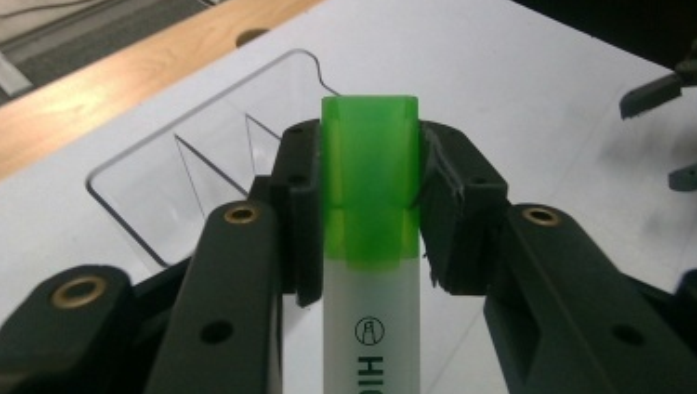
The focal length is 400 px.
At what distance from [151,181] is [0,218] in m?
0.14

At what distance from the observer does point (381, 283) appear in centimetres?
9.1

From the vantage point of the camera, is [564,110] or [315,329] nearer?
[315,329]

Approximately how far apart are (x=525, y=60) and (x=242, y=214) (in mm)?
417

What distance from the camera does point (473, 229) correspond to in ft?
0.27

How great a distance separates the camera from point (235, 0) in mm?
466

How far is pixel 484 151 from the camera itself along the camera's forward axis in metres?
0.33

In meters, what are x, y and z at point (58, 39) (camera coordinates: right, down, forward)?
(-1.000, -0.541, 1.358)

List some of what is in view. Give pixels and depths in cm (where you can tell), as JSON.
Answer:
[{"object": "clear plastic organiser tray", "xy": [147, 181]}, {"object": "green-capped highlighter", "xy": [370, 249], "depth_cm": 9.1}]

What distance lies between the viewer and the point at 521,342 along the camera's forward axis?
7.3cm

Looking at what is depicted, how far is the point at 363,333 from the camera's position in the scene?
0.294 ft

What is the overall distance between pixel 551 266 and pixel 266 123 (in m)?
0.20

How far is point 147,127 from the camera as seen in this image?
1.037ft

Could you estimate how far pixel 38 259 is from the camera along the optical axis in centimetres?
24.5

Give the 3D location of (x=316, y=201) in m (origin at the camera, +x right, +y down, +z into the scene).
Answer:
(-0.006, 0.001, 0.081)

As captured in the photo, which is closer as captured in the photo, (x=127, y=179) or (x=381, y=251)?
(x=381, y=251)

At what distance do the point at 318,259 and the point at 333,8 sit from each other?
41.4 centimetres
